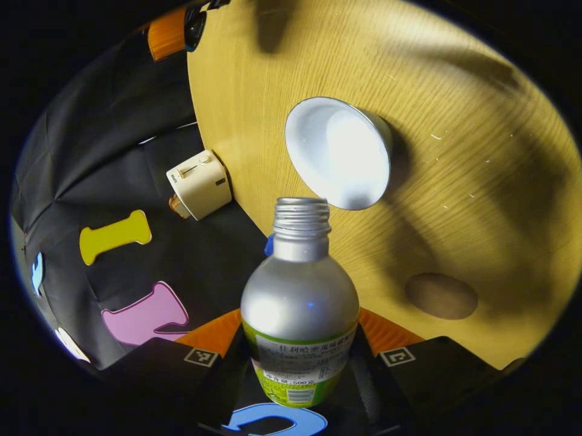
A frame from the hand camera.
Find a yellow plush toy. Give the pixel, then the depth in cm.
Not in view.

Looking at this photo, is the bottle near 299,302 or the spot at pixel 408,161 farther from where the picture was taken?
The spot at pixel 408,161.

